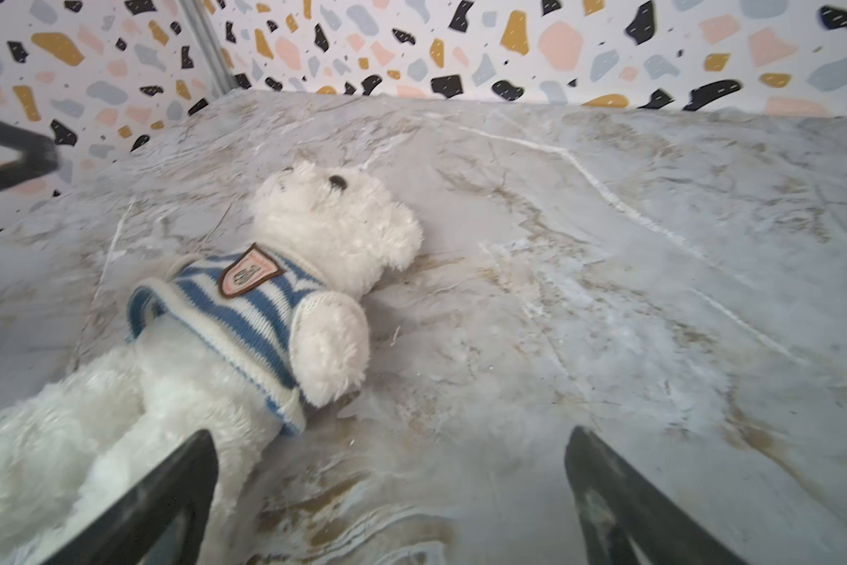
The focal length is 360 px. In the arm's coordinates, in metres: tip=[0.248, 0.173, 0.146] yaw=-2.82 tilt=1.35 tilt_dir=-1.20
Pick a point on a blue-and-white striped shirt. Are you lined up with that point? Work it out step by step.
Blue-and-white striped shirt: at (250, 309)
Where the gripper would land, going straight down: below the picture
Offset right in the picture ~ -0.086 m
Offset up in the picture ~ 0.092 m
Picture right, in the arm's axes = (cos(yaw), sin(yaw)) = (cos(-2.82), sin(-2.82)) = (-0.949, -0.316)
Picture up, in the arm's axes = (-sin(yaw), cos(yaw)) = (0.316, -0.949)
Move = offset right * picture right + offset up * picture up = -0.086 * (-0.949, -0.316) + 0.092 * (0.316, -0.949) = (0.111, -0.060) m
Target = tip + move = (0.248, 0.173) + (0.111, -0.060) = (0.359, 0.113) m
Distance to move = sqrt(0.111**2 + (-0.060)**2) = 0.126 m
Lined up (within 0.02 m)? 0.126 >= 0.02, so no
